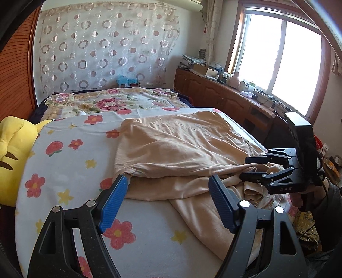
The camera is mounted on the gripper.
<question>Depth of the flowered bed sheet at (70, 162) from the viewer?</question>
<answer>19.9 centimetres.</answer>
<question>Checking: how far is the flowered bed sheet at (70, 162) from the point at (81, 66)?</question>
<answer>189.9 centimetres.</answer>
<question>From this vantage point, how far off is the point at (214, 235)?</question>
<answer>14.3 centimetres.</answer>
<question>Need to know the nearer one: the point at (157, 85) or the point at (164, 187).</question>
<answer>The point at (164, 187).</answer>
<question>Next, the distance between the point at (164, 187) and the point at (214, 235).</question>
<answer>10.5 centimetres.</answer>
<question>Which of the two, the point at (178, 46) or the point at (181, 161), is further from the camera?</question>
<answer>The point at (178, 46).</answer>
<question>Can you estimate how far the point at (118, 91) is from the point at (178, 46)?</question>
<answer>143.2 centimetres.</answer>
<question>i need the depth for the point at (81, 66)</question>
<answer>133.3 centimetres.</answer>
